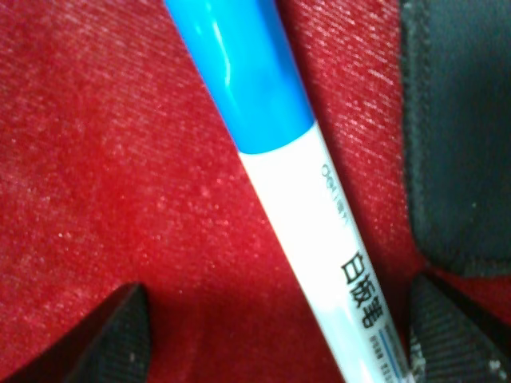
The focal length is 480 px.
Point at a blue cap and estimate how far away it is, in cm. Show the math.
Pixel: (235, 39)
Opposite edges: (205, 82), (286, 42)
Span in the image = √((286 − 205)² + (82 − 42)²) = 90 px
Physical span ≈ 1.5 cm
Distance from the camera = focal length × physical span ÷ span in the image = 480 × 1.5 ÷ 90 = 8.0 cm
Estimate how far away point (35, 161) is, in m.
0.101
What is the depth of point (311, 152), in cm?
8.9
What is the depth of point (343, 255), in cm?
9.8
